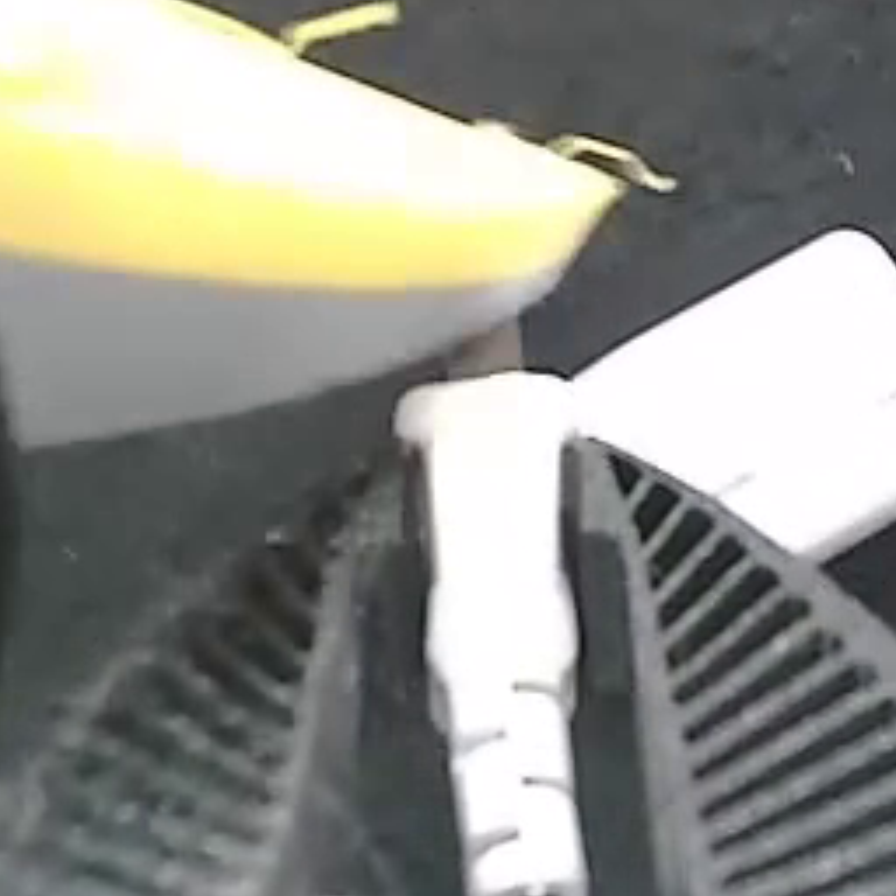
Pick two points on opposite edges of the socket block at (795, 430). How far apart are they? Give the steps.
Real size: about 3.3 cm
Endpoints: (716, 294), (858, 540)
Size in pixels = sqrt((858 - 716)^2 + (540 - 294)^2) = 284 px
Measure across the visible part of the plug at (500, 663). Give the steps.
Real size: about 1.1 cm
Endpoints: (427, 673), (576, 654)
Size in pixels = sqrt((576 - 427)^2 + (673 - 654)^2) = 150 px
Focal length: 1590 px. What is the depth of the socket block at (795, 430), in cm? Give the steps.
Distance from the camera = focal length * real size / size in pixels = 1590 * 3.3 / 284 = 18.5 cm
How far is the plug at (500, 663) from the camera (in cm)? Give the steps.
Distance from the camera = focal length * real size / size in pixels = 1590 * 1.1 / 150 = 11.7 cm
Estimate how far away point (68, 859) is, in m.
0.085
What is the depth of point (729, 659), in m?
0.102
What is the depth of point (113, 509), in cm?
19.6
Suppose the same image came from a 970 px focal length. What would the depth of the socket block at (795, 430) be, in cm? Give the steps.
Distance from the camera = focal length * real size / size in pixels = 970 * 3.3 / 284 = 11.3 cm
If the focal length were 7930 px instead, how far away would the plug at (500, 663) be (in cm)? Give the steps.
Distance from the camera = focal length * real size / size in pixels = 7930 * 1.1 / 150 = 58.2 cm
